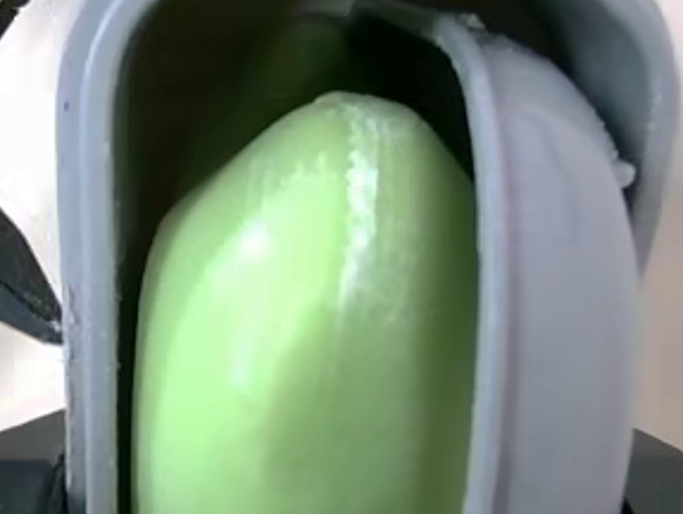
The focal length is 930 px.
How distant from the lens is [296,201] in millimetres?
58

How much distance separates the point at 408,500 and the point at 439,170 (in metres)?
0.021

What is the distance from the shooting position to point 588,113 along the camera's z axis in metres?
0.067

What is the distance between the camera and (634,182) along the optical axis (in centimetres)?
7.4

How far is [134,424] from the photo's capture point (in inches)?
2.49

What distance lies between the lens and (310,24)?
0.235 ft

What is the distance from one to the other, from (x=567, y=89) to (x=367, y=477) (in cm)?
2.9

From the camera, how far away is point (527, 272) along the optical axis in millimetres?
57

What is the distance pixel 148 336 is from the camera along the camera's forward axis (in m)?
0.062

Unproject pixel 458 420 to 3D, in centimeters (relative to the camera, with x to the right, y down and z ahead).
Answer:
(0.7, 1.0, 5.8)

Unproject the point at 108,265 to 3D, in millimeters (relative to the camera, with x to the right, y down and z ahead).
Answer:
(-16, 1, 63)

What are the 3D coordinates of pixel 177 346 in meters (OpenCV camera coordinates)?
(-0.011, 0.006, 0.059)

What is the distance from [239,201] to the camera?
61mm

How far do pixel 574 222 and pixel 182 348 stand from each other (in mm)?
25

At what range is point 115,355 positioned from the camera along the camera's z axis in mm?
64

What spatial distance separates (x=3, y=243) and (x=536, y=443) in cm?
11.1

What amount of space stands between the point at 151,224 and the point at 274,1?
0.061ft
